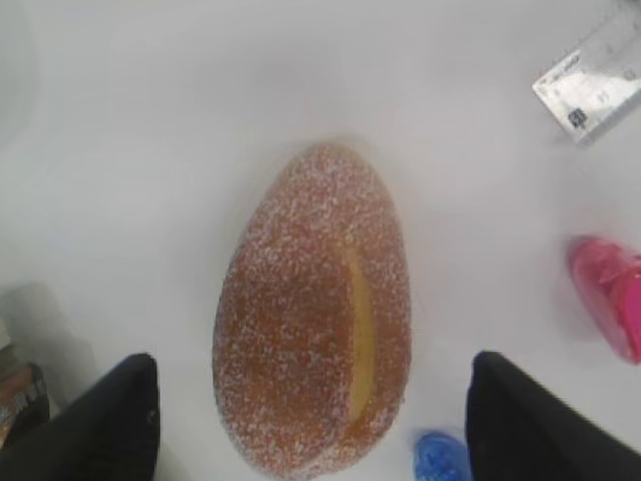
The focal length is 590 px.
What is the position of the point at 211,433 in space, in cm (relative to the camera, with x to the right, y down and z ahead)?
(-4.5, 7.9, 24.2)

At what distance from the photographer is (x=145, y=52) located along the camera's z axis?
8.33 inches

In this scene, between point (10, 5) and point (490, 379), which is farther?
point (10, 5)

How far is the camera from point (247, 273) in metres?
0.170

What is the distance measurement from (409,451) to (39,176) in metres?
0.179

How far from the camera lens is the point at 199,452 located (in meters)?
0.244

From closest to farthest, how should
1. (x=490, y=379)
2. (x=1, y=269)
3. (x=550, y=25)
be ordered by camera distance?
(x=490, y=379)
(x=550, y=25)
(x=1, y=269)

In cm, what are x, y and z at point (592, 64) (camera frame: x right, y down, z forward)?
(9.0, -5.8, 20.1)

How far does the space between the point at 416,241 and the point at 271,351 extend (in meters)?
0.078

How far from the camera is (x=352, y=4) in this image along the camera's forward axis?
0.204 metres

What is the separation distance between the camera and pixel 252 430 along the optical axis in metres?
0.176

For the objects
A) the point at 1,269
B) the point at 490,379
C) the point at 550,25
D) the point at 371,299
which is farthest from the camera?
the point at 1,269

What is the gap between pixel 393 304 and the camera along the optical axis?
0.172 meters

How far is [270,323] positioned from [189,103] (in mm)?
94

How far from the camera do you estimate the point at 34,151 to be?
0.222 m

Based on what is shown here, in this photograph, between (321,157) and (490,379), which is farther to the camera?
(321,157)

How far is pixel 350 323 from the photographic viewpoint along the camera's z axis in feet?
0.550

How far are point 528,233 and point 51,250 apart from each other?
0.180m

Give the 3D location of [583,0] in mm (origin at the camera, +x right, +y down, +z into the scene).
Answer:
(86, -79, 199)

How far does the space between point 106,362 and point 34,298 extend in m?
0.038

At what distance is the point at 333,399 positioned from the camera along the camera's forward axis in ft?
0.563

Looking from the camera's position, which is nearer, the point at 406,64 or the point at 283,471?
the point at 283,471

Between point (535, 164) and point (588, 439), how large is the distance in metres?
0.141
